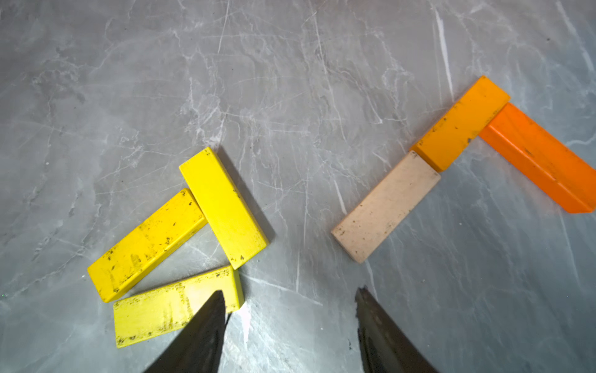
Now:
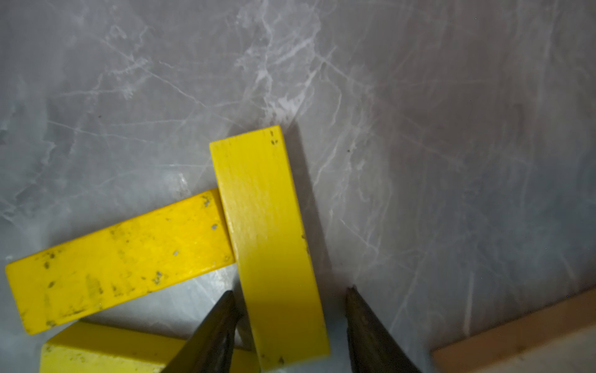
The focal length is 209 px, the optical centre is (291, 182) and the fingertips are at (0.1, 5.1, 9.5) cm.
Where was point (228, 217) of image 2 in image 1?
[196, 197]
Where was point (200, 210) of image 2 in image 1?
[181, 198]
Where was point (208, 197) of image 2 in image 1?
[184, 191]
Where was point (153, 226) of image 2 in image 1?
[160, 216]
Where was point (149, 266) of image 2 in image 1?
[162, 237]
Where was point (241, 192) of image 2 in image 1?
[199, 183]
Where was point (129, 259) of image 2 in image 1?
[151, 237]
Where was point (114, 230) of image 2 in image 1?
[141, 226]
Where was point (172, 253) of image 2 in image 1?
[172, 225]
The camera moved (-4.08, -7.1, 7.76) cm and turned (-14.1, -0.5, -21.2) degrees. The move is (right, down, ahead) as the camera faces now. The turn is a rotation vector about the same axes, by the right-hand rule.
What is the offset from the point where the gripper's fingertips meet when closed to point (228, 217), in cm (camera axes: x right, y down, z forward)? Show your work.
Match in image 1: (196, 197)
Lens distortion: small
Corrected for the turn = (196, 197) rotated by (14.1, 0.5, 21.2) degrees = (206, 110)
Disparity in y = 110 - 217 = -107 px
Pixels from centre = 110 - 182 = -72 px
Depth = (focal length * move down - pixels from centre * move ahead) / disparity = (209 * (-7.1) - (-72) * 7.76) / (-107) = (-1483.9 - (-558.72)) / (-107) = -925.18 / (-107) = 8.6 cm
Right of the camera = (x - centre x) * depth / focal length = (228 - 291) * 8.6 / 209 = -2.6 cm
Down from the camera = (y - centre y) * depth / focal length = (217 - 182) * 8.6 / 209 = 1.4 cm
From the fingertips = (right, down, depth) - fingertips = (-2.6, 1.4, 8.6) - (0.1, 5.1, 9.5) = (-2.7, -3.7, -0.9) cm
Between the fingers? no
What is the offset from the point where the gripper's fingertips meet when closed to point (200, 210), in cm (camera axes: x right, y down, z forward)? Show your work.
Match in image 1: (181, 198)
Lens distortion: small
Corrected for the turn = (181, 198) rotated by (14.1, 0.5, 21.2) degrees = (191, 105)
Disparity in y = 105 - 210 = -105 px
Pixels from centre = 105 - 182 = -77 px
Depth = (focal length * move down - pixels from centre * move ahead) / disparity = (209 * (-7.1) - (-77) * 7.76) / (-105) = (-1483.9 - (-597.52)) / (-105) = -886.38 / (-105) = 8.4 cm
Right of the camera = (x - centre x) * depth / focal length = (200 - 291) * 8.4 / 209 = -3.7 cm
Down from the camera = (y - centre y) * depth / focal length = (210 - 182) * 8.4 / 209 = 1.1 cm
From the fingertips = (right, down, depth) - fingertips = (-3.7, 1.1, 8.4) - (0.1, 5.1, 9.5) = (-3.8, -4.0, -1.1) cm
Between the fingers? no
